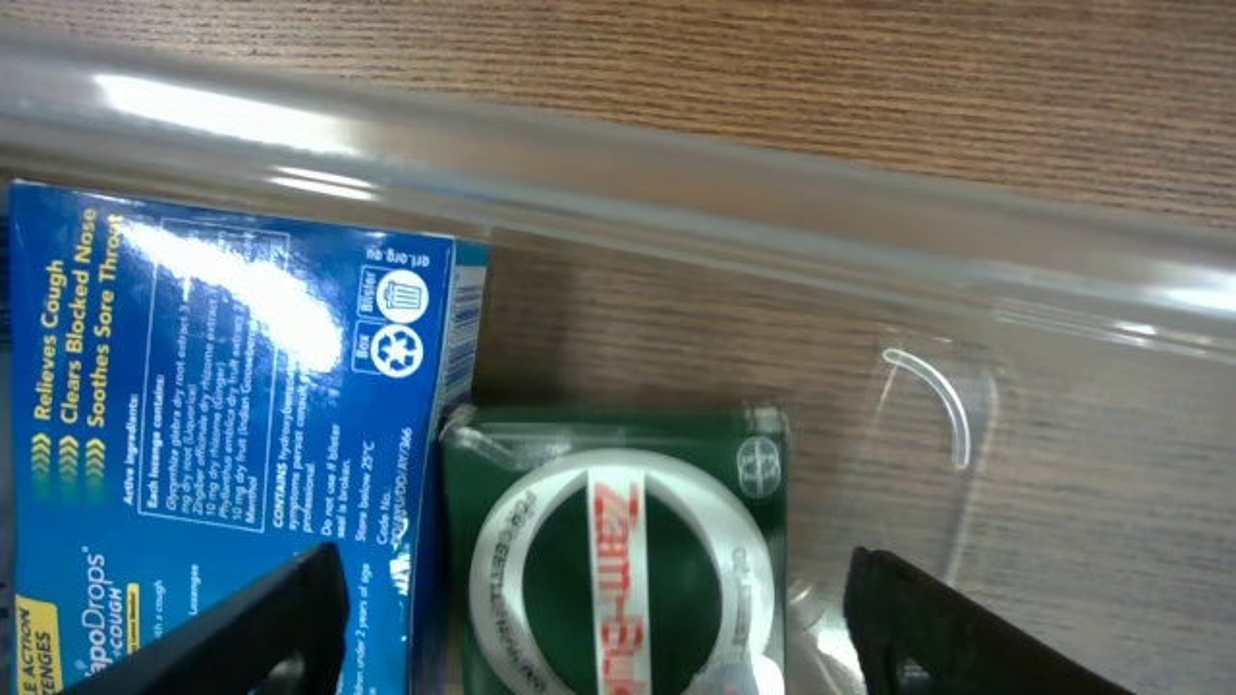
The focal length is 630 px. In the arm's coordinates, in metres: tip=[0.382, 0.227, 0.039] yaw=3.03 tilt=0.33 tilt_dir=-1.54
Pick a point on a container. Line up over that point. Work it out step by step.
Container: at (980, 331)
Where the gripper would land: (615, 539)
Gap right in the image ~ 0.077 m
Gap up in the image ~ 0.035 m
Image right, in the arm's axes = (cos(yaw), sin(yaw)) = (cos(3.03), sin(3.03)) = (-0.994, 0.111)
Image up, in the arm's axes = (-sin(yaw), cos(yaw)) = (-0.111, -0.994)
Move = gap right * image right + gap up * image up = 0.077 * (-0.994, 0.111) + 0.035 * (-0.111, -0.994) = (-0.080, -0.026) m
New position = tip + move = (0.382, 0.227) + (-0.080, -0.026) = (0.302, 0.201) m
Length of the move = sqrt((-0.080)**2 + (-0.026)**2) = 0.084 m
Already lined up (within 0.02 m)? 0.084 >= 0.02, so no
